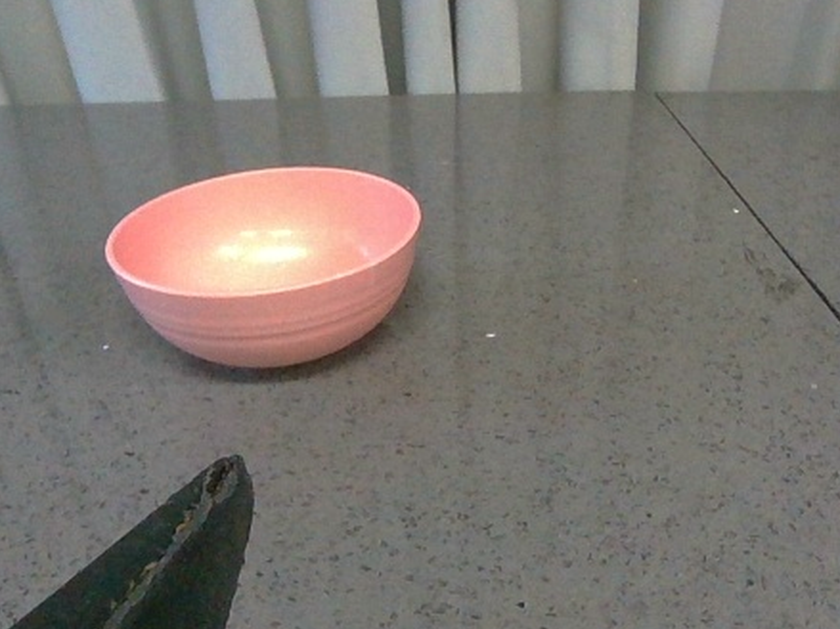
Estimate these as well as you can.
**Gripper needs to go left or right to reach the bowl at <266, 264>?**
left

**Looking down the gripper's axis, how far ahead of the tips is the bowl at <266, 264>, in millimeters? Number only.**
280

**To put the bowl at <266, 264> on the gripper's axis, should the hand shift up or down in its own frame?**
down

